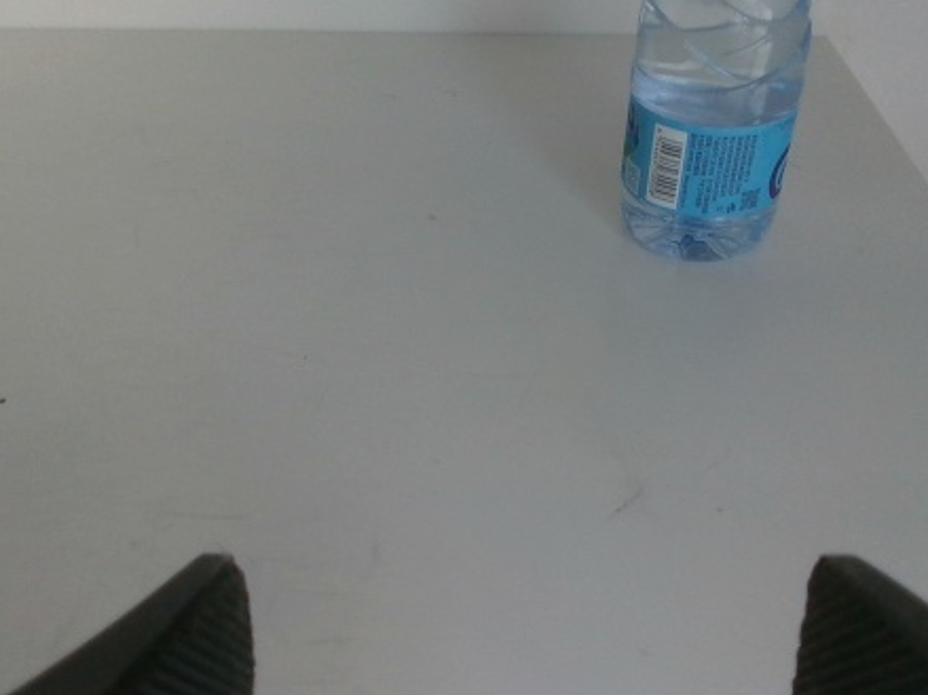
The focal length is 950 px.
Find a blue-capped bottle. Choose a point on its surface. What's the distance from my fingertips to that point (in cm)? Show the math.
Where the fingertips would meet: pixel (532, 615), depth ≈ 11.9 cm
Blue-capped bottle: pixel (721, 47), depth ≈ 34.2 cm
Forward = object depth - fingertip depth = 34.2 - 11.9 = 22.3 cm
Right of the fingertips ≈ 8.0 cm
Down from the fingertips ≈ -14.3 cm
Distance = sqrt(forward^2 + right^2 + down^2) = sqrt(22.3^2 + 8.0^2 + (-14.3)^2) = 27.7 cm
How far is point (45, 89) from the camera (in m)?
0.523
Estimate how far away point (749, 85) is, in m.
0.349
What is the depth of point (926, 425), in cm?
32.3
